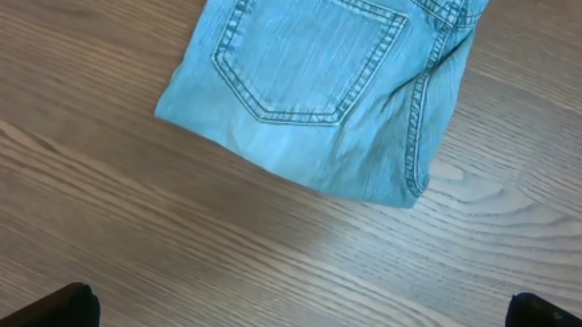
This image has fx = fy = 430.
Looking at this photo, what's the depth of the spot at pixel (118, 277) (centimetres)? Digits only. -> 38.0
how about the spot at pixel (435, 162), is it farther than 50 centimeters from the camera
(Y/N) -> N
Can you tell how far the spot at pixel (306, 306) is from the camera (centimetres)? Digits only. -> 37.3
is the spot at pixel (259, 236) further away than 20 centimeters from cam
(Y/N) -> Y
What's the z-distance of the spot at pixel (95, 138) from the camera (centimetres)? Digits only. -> 38.9
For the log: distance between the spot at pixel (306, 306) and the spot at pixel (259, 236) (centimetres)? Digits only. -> 7.2
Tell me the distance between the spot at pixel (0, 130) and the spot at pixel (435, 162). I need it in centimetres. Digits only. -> 39.1
